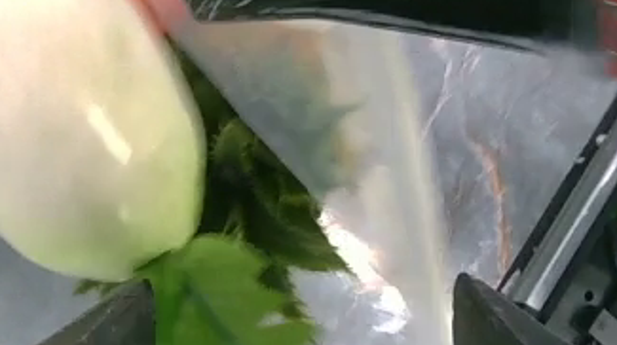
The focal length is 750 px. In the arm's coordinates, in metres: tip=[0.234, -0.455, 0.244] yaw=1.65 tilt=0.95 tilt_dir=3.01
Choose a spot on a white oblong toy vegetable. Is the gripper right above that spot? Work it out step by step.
White oblong toy vegetable: at (48, 99)
Going straight down, the gripper lands at: (274, 290)
Gap right in the image ≈ -0.049 m
Gap up in the image ≈ 0.041 m
Image right, in the arm's axes = (cos(yaw), sin(yaw)) = (cos(1.65), sin(1.65)) = (-0.079, 0.997)
Image up, in the arm's axes = (-sin(yaw), cos(yaw)) = (-0.997, -0.079)
Move = gap right · image right + gap up · image up = -0.049 · (-0.079, 0.997) + 0.041 · (-0.997, -0.079) = (-0.037, -0.052) m
Target = tip + move = (0.234, -0.455) + (-0.037, -0.052) = (0.197, -0.507) m
Length of the move = √((-0.037)² + (-0.052)²) = 0.064 m
Lined up (within 0.02 m)? 0.064 ≥ 0.02, so no
